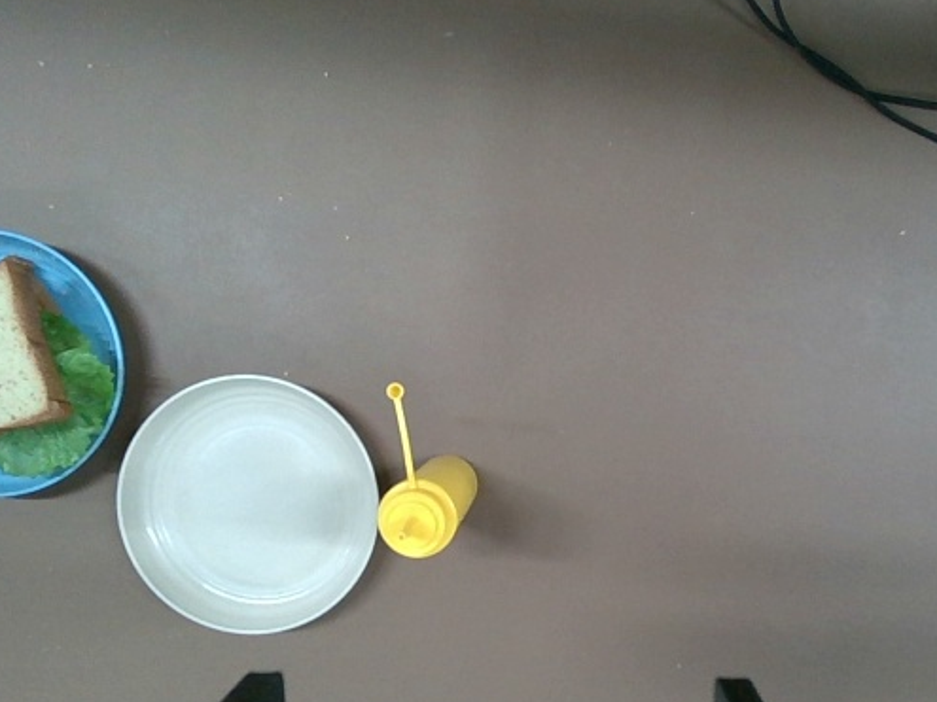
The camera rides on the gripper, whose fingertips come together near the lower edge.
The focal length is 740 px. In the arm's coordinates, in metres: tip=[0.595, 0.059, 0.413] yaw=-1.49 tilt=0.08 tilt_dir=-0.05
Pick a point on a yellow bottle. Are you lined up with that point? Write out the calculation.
Yellow bottle: pixel (421, 513)
Where the gripper would land: (530, 481)
Error right in the image ≈ -0.062 m
Error up in the image ≈ -0.001 m
Image right, in the arm's axes = (cos(yaw), sin(yaw)) = (cos(-1.49), sin(-1.49)) = (0.081, -0.997)
Image up, in the arm's axes = (-sin(yaw), cos(yaw)) = (0.997, 0.081)
Move = error right · image right + error up · image up = -0.062 · (0.081, -0.997) + (-0.001) · (0.997, 0.081) = (-0.006, 0.062) m
Goal = tip + move = (0.595, 0.059) + (-0.006, 0.062) = (0.589, 0.121) m
Distance to move = √((-0.006)² + 0.062²) = 0.062 m
Lined up (within 0.02 m)? 0.062 ≥ 0.02, so no
